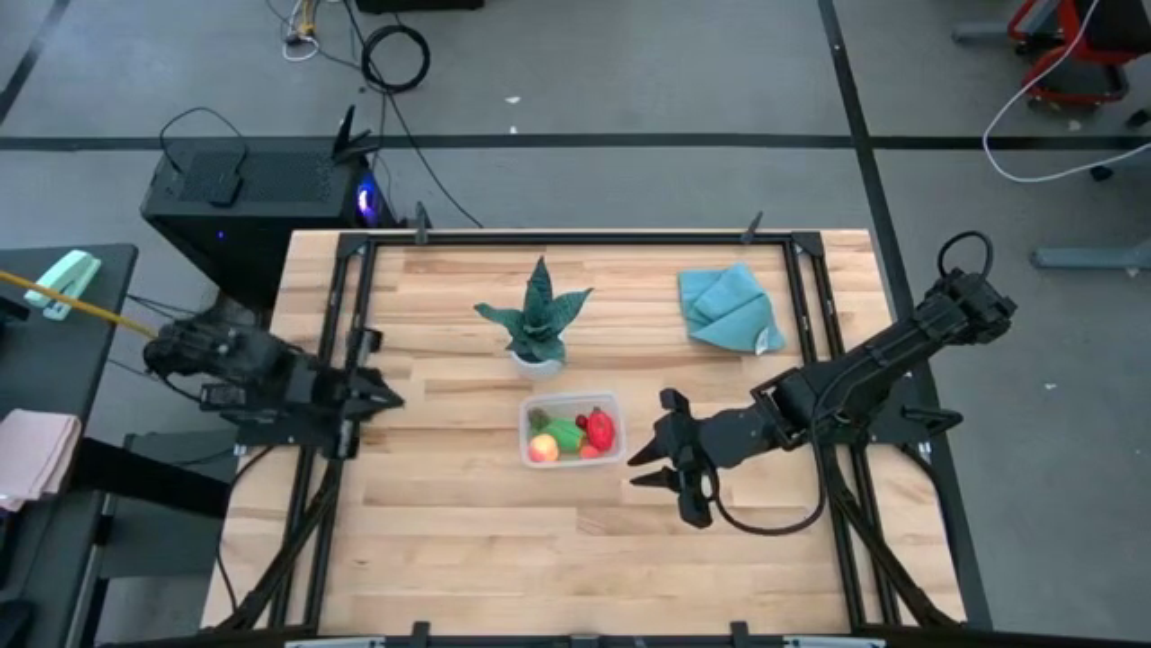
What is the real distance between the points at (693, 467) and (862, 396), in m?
0.372
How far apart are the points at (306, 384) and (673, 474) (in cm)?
47.6
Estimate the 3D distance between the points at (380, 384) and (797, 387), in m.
0.537
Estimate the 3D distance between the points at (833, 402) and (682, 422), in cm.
17.3
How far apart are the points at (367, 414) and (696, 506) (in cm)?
45.3
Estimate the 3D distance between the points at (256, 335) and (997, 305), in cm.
92.0
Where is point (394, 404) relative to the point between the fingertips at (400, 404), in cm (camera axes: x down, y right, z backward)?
-0.1, -0.6, 0.4
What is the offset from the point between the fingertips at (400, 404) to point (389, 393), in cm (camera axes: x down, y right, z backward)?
-1.4, -1.6, -0.5
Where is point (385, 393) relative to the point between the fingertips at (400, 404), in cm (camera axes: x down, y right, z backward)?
-1.4, -1.9, -0.1
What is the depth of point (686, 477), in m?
0.717
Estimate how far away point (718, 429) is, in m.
0.629
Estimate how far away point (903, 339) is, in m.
0.653
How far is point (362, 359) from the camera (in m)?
0.785
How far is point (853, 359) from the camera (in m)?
0.664
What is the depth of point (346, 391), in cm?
77.4
